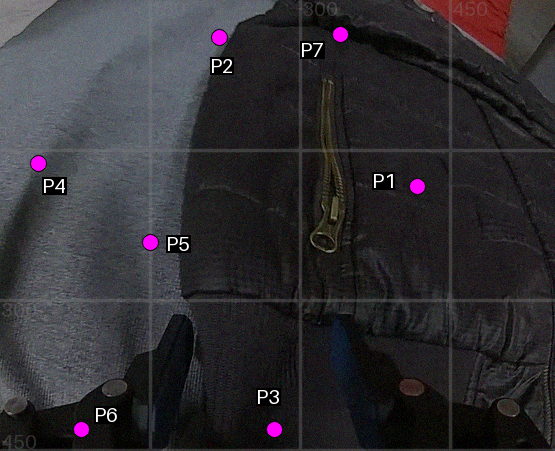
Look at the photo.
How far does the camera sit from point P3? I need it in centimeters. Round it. About 9 centimetres.
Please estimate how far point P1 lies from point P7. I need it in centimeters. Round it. About 18 centimetres.
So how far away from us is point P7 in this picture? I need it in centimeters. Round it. About 27 centimetres.
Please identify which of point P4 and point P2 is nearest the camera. Point P4.
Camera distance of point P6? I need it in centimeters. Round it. About 5 centimetres.
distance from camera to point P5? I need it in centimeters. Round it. About 13 centimetres.
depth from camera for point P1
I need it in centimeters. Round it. About 17 centimetres.
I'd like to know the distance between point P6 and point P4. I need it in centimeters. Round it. About 14 centimetres.
